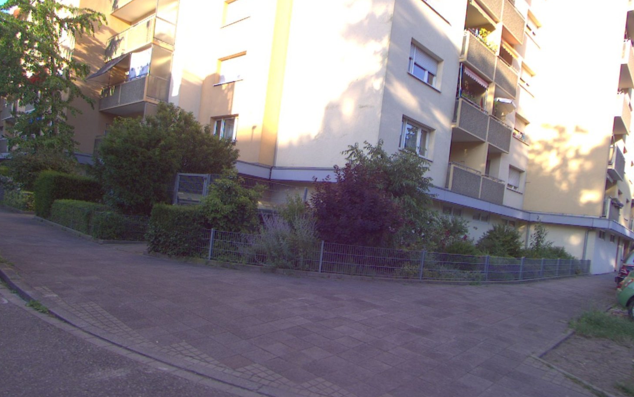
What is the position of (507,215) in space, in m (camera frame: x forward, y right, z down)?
(21.84, 9.82, 0.84)

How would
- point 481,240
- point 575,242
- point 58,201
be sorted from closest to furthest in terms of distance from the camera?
1. point 58,201
2. point 481,240
3. point 575,242

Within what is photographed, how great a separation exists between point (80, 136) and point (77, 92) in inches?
125

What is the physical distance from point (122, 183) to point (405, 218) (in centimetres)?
772

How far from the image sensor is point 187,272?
8.54 m

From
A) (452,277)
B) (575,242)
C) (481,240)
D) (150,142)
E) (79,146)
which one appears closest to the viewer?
(452,277)

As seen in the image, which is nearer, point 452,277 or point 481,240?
point 452,277

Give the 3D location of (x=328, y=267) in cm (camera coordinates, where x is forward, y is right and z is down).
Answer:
(981, 25, 153)

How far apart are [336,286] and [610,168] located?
21.3m

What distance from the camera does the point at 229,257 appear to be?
9.76 m

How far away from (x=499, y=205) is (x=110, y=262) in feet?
59.0

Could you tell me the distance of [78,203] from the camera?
1333 centimetres

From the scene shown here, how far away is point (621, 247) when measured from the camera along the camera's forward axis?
3195 centimetres

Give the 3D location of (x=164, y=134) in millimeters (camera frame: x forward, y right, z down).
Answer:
(13068, -4566, -1825)

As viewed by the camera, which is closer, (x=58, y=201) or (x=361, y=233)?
(x=361, y=233)

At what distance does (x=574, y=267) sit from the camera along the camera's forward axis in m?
19.2

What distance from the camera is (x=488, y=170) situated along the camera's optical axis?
23080 mm

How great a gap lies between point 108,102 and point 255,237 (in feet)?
60.1

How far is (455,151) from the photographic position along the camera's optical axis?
2126 cm

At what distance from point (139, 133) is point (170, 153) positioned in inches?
66.8

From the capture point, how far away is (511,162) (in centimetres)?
2346

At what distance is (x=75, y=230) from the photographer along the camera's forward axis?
1257 cm
